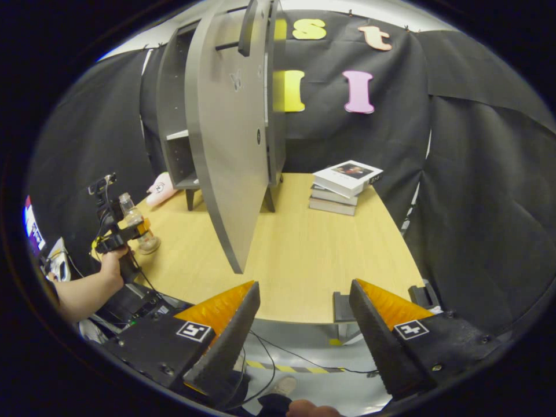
pixel (x=237, y=95) or pixel (x=410, y=308) farther away ... pixel (x=237, y=95)
pixel (x=297, y=229) z distance from camera ... 22.0 inches
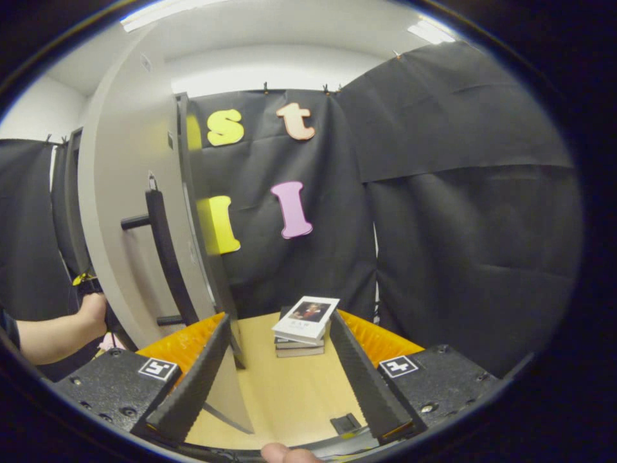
pixel (x=231, y=152) or pixel (x=345, y=291) farther away ... pixel (x=345, y=291)
pixel (x=439, y=216) z distance from camera ... 28.7 inches
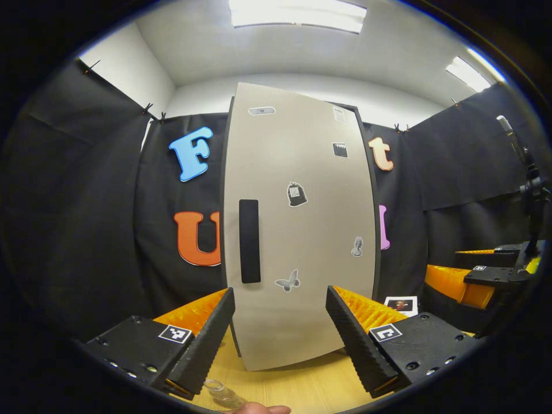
pixel (x=177, y=324) or pixel (x=353, y=98) farther away ... pixel (x=353, y=98)
pixel (x=139, y=269) z distance from camera ... 26.9 inches
